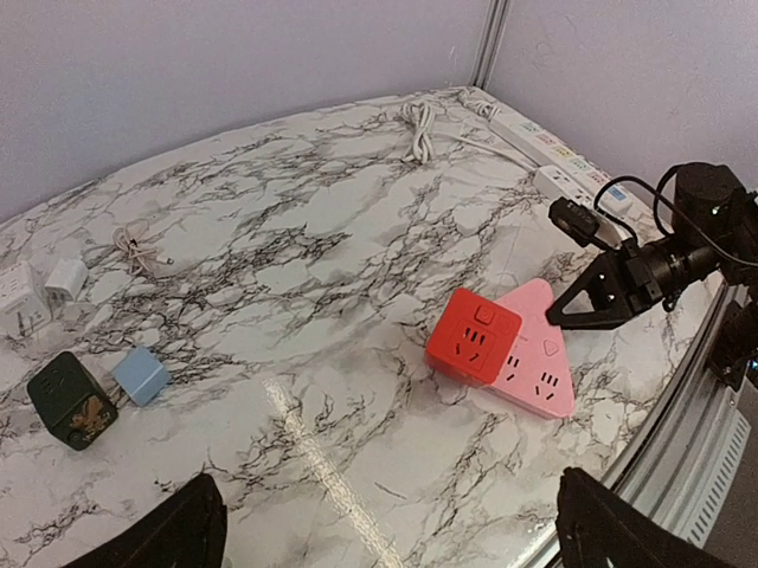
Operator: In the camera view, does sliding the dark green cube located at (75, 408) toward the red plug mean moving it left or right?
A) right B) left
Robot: A) right
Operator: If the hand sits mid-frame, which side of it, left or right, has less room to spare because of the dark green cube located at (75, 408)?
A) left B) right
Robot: A) left
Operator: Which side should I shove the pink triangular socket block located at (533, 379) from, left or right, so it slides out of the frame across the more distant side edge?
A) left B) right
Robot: B) right
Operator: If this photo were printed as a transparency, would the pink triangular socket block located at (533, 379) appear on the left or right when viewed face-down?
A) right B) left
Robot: B) left
